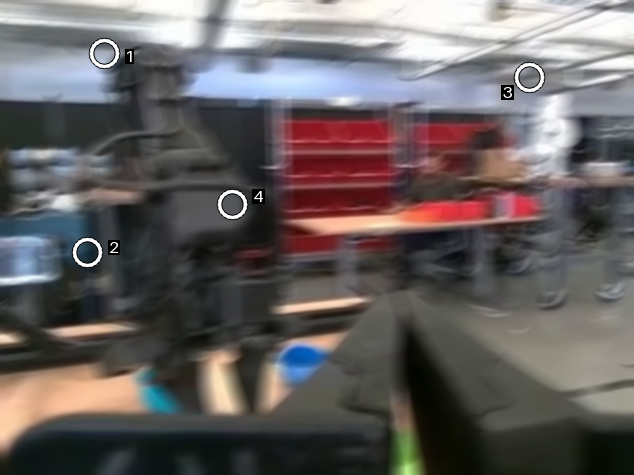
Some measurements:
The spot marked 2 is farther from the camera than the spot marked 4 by 7.3 feet.
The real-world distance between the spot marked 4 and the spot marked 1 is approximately 17.6 feet.
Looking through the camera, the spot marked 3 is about 17.1 feet away.
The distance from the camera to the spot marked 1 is 16.4 feet.
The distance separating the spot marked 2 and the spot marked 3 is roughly 15.4 feet.
